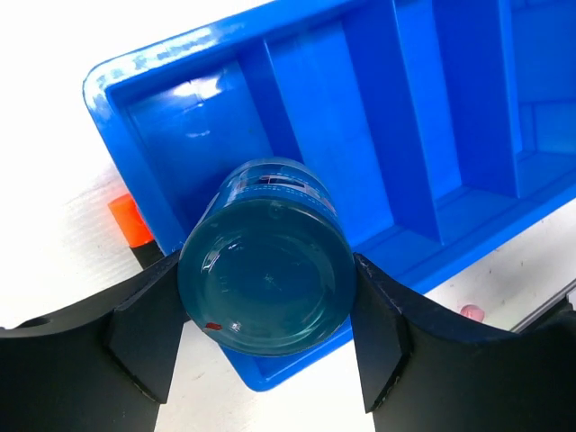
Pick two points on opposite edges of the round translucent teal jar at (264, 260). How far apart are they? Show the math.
Physical size ≈ 5.5 cm
Endpoints: (180, 292), (342, 231)
Size in the image = √((342 - 180)² + (292 - 231)²) = 173 px
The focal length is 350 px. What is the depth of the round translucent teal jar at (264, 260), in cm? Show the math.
Distance from the camera = focal length · physical size / size in the image = 350 · 5.5 / 173 = 11.1 cm
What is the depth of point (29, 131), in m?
0.21
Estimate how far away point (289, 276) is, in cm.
12.1
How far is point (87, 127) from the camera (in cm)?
21.7
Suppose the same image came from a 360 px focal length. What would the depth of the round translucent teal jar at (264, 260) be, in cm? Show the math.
Distance from the camera = focal length · physical size / size in the image = 360 · 5.5 / 173 = 11.4 cm
